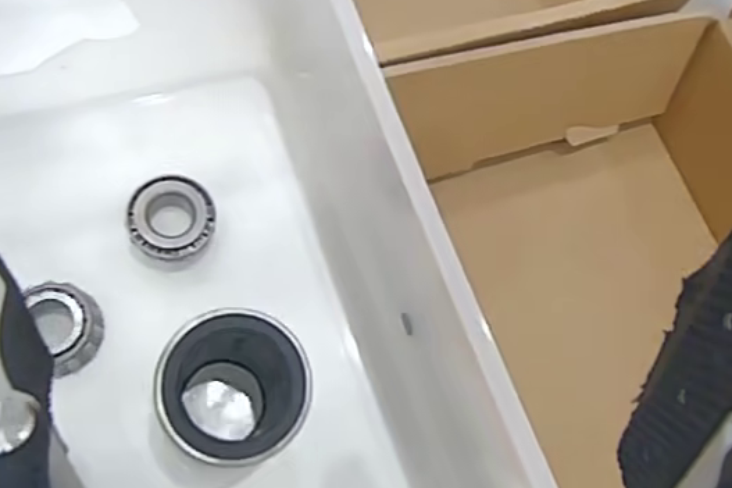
The roller bearing at [170, 221] width?
a) 57 millimetres
b) 37 millimetres
-> b
In this picture, how far from the camera is the smaller bearing at [67, 324]?
a) 61 millimetres
b) 270 millimetres
c) 128 millimetres
d) 29 millimetres
-> b
